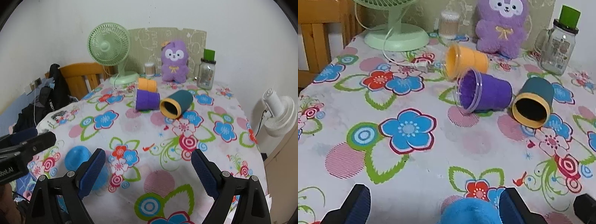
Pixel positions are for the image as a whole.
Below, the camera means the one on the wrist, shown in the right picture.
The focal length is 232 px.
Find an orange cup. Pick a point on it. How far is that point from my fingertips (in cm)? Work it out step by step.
Where the fingertips would meet: at (431, 187), depth ~ 13.1 cm
Orange cup: at (465, 57), depth ~ 42.1 cm
Forward = object depth - fingertip depth = 42.1 - 13.1 = 29.0 cm
Right of the fingertips ~ 6.2 cm
Down from the fingertips ~ -16.5 cm
Straight-line distance = sqrt(forward**2 + right**2 + down**2) = sqrt(29.0**2 + 6.2**2 + (-16.5)**2) = 33.9 cm
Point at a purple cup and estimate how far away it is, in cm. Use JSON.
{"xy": [483, 91], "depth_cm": 34.6}
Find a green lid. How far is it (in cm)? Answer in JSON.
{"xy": [569, 17], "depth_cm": 45.4}
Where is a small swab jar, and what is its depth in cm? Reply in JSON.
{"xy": [450, 23], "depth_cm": 60.0}
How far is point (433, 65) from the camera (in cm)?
50.1
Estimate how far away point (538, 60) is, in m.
0.61
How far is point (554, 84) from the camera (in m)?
0.51
